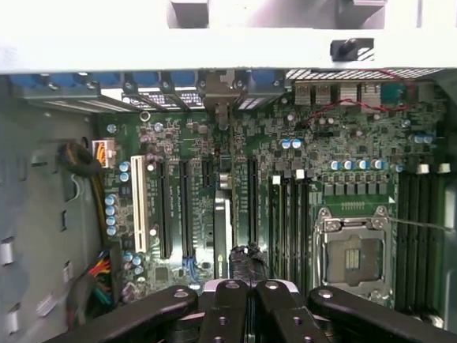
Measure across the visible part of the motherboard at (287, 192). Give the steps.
True size ≈ 27.4 cm
Edges: (105, 191), (398, 194)
Apparent size = √((398 − 105)² + (194 − 191)²) = 293 px
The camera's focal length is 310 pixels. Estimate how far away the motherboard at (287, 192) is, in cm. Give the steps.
Depth = focal length × true size / apparent size = 310 × 27.4 / 293 = 29.0 cm
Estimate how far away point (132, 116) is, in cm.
27.9
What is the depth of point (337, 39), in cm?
13.3
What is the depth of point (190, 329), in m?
0.094
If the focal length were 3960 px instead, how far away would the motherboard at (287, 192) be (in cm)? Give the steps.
Depth = focal length × true size / apparent size = 3960 × 27.4 / 293 = 370.3 cm
